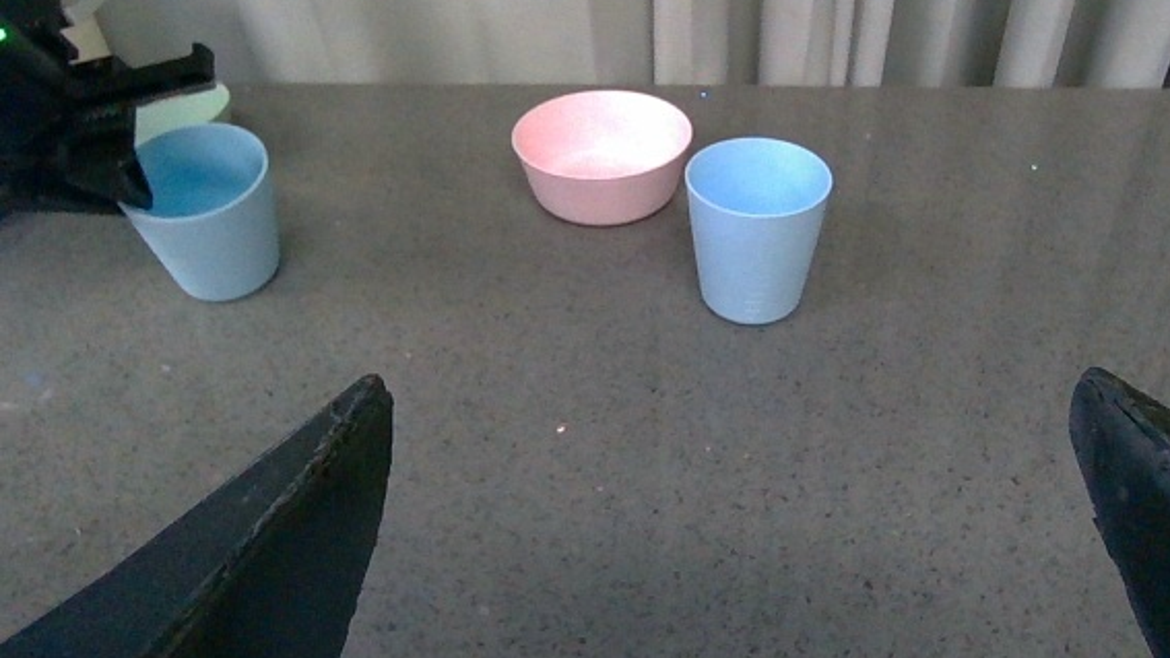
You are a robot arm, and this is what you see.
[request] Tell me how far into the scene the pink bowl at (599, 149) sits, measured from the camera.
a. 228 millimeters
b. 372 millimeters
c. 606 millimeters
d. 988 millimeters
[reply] c
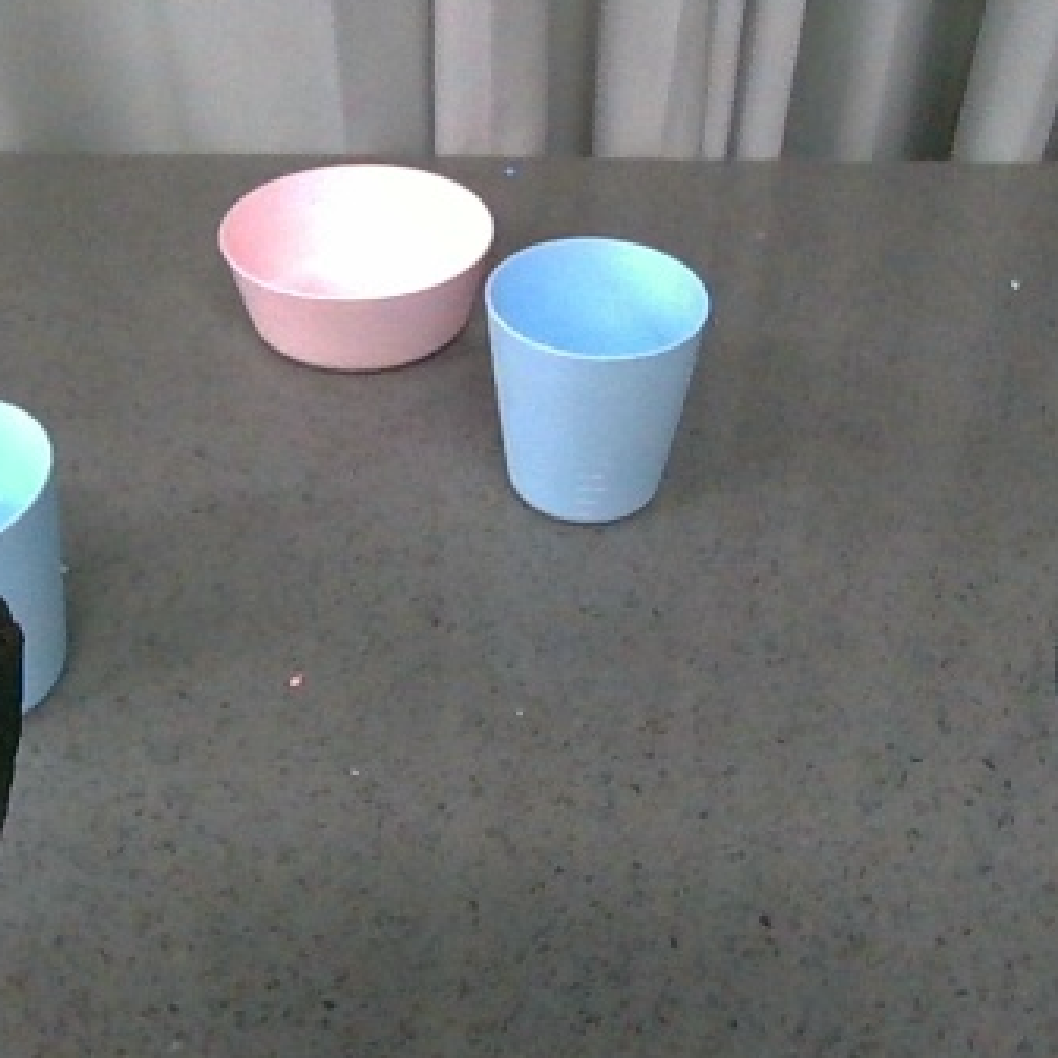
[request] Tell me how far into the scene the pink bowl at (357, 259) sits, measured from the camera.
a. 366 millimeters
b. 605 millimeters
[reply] b
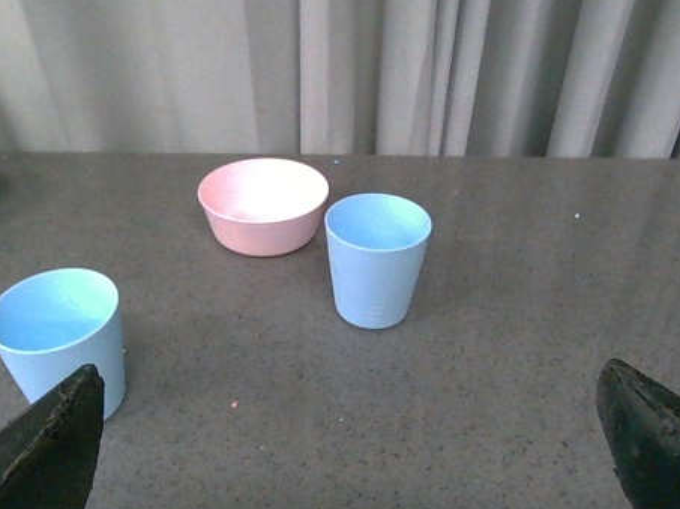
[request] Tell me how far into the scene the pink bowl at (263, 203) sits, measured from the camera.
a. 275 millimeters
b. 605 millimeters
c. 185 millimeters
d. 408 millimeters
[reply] b
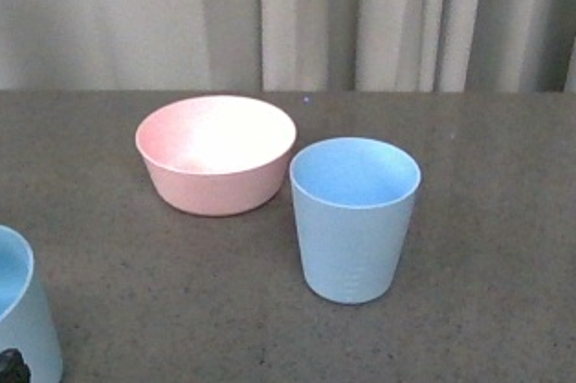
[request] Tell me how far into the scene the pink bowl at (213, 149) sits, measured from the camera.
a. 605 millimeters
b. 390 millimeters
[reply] a
